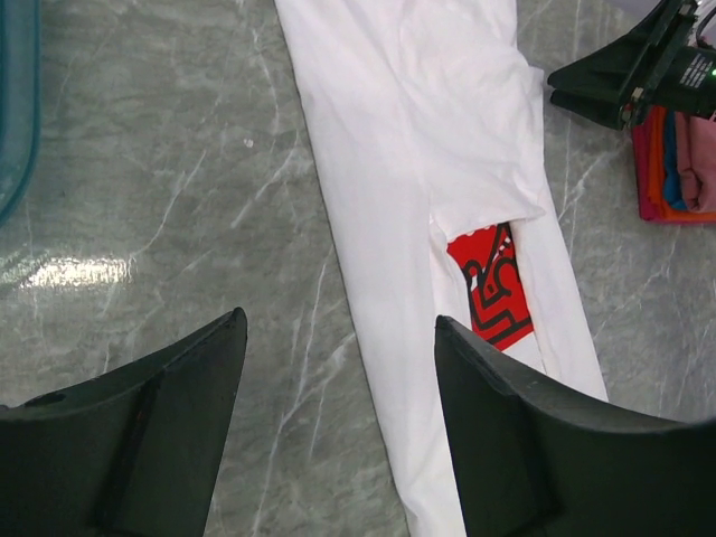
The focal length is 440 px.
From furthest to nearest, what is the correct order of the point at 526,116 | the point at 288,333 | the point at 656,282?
the point at 656,282 → the point at 526,116 → the point at 288,333

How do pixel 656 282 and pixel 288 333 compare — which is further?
pixel 656 282

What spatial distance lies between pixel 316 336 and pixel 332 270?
0.179 ft

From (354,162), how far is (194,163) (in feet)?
0.417

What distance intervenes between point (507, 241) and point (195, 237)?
1.016 feet

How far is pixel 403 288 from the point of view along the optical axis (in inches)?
14.88

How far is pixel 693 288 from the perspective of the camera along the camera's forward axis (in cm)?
65.1

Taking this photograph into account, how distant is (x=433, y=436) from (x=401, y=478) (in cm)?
4.6

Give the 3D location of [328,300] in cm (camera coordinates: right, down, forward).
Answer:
(-2.3, 2.3, 35.3)

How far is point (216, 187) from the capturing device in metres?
0.317

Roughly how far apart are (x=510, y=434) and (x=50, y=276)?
28.4 cm

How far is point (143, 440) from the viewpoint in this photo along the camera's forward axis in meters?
0.081

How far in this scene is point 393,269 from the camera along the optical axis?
0.375 metres

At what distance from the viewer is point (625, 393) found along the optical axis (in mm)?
542

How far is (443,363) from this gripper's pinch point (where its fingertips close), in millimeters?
37

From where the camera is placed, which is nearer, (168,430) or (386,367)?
(168,430)

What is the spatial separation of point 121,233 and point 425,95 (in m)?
0.293

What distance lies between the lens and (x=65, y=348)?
26.4cm

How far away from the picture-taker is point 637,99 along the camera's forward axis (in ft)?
1.367

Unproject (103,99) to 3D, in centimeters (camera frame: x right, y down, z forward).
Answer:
(-16.7, -11.4, 28.6)

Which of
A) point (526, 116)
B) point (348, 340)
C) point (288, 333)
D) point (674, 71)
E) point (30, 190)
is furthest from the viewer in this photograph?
point (526, 116)

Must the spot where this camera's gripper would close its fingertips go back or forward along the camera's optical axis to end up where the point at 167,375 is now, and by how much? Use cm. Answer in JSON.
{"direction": "back", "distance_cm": 5.8}

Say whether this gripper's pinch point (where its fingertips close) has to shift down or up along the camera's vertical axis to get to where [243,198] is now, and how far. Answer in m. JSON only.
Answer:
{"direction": "up", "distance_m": 0.072}

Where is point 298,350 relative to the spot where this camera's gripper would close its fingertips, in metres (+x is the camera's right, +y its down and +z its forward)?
(-0.039, 0.043, 0.187)

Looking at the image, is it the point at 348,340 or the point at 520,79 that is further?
the point at 520,79

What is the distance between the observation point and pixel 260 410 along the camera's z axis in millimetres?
318

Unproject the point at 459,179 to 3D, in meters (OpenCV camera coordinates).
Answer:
(0.099, -0.088, 0.421)
